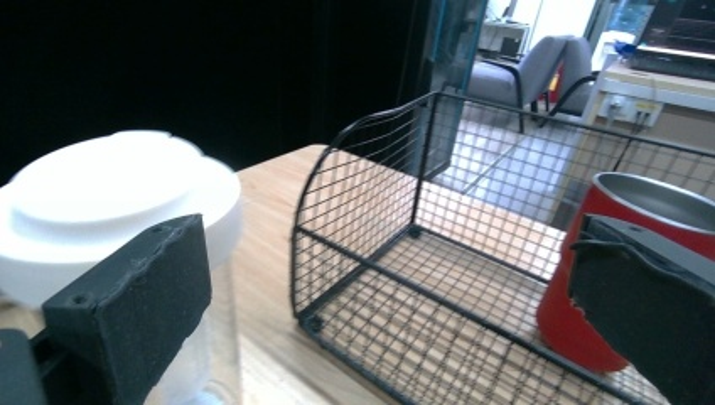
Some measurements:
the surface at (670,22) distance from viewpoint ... 5ft
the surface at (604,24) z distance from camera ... 12ft
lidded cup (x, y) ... (110,194)
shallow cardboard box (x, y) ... not visible
